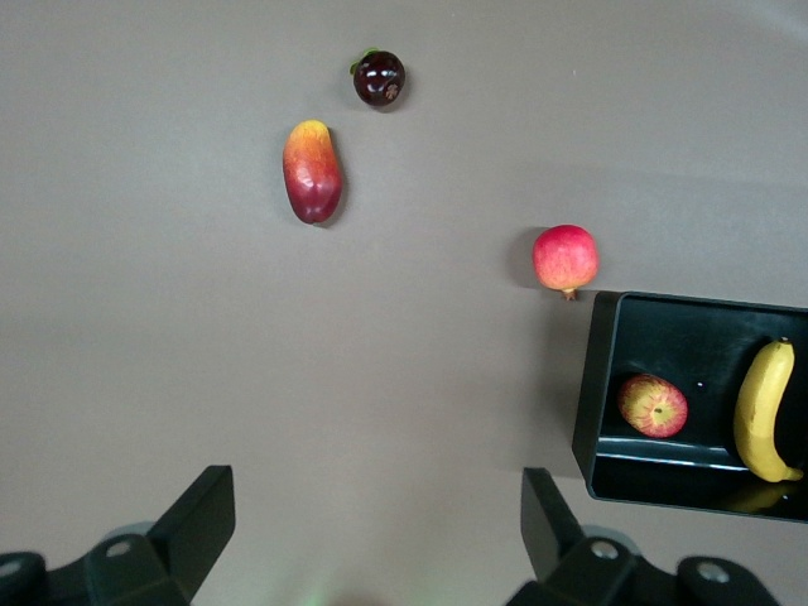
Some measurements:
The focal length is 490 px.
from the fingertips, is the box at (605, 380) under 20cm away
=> no
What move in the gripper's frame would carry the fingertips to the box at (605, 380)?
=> right 22.9cm, down 5.1cm, forward 37.6cm
